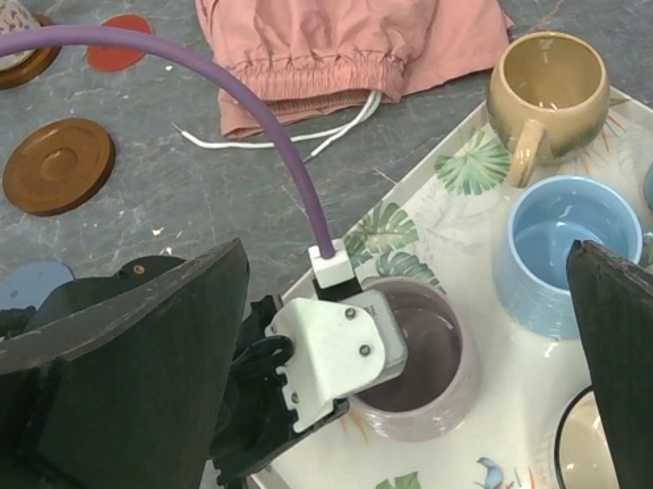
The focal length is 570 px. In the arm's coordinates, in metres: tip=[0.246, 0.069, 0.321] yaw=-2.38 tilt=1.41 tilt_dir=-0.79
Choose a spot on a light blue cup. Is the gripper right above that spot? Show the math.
Light blue cup: at (567, 211)
Going straight down, the gripper lands at: (448, 405)
Offset right in the picture ≈ 0.096 m
Offset up in the picture ≈ 0.146 m
Picture right, in the arm's axes = (cos(yaw), sin(yaw)) = (cos(-2.38), sin(-2.38)) = (-0.724, -0.690)
Picture up, in the arm's axes = (-sin(yaw), cos(yaw)) = (0.690, -0.724)
Move = offset right * picture right + offset up * picture up = 0.096 * (-0.724, -0.690) + 0.146 * (0.690, -0.724) = (0.031, -0.172) m
Goal = tip + move = (0.246, 0.069) + (0.031, -0.172) = (0.277, -0.103) m
Length of the move = sqrt(0.031^2 + (-0.172)^2) = 0.175 m
Lined up (within 0.02 m)? 0.175 >= 0.02, so no
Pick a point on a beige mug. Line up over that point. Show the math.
Beige mug: at (548, 92)
Going straight down, the gripper lands at: (448, 405)
Offset right in the picture ≈ 0.095 m
Offset up in the picture ≈ 0.268 m
Picture right, in the arm's axes = (cos(yaw), sin(yaw)) = (cos(-2.38), sin(-2.38)) = (-0.724, -0.690)
Picture up, in the arm's axes = (-sin(yaw), cos(yaw)) = (0.690, -0.724)
Move = offset right * picture right + offset up * picture up = 0.095 * (-0.724, -0.690) + 0.268 * (0.690, -0.724) = (0.116, -0.260) m
Goal = tip + move = (0.246, 0.069) + (0.116, -0.260) = (0.362, -0.191) m
Length of the move = sqrt(0.116^2 + (-0.260)^2) = 0.285 m
Already lined up (within 0.02 m)? 0.285 >= 0.02, so no
